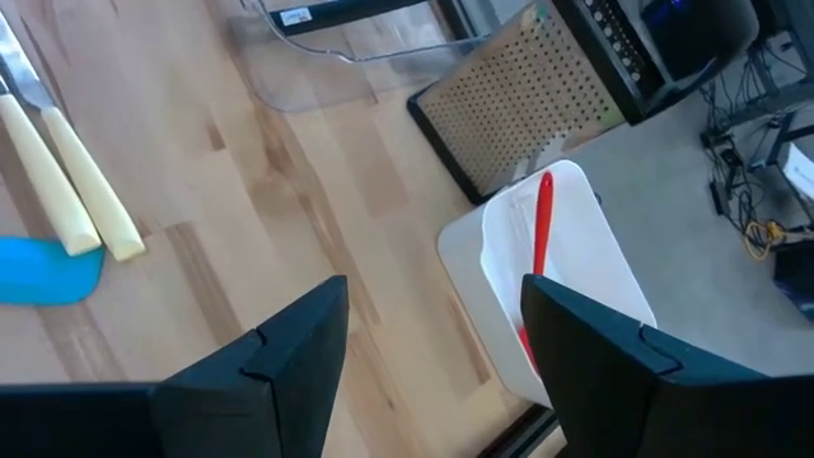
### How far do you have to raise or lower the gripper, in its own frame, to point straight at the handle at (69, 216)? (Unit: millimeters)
down: 29 mm

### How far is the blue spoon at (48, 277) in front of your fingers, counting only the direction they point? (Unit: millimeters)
126 mm

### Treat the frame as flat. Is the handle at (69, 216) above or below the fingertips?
above

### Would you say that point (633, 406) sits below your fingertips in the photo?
yep

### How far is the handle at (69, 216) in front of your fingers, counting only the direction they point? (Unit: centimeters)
14.5 cm

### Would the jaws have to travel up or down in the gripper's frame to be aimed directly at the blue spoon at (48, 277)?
down

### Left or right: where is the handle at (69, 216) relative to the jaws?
left

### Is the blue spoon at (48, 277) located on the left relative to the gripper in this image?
yep

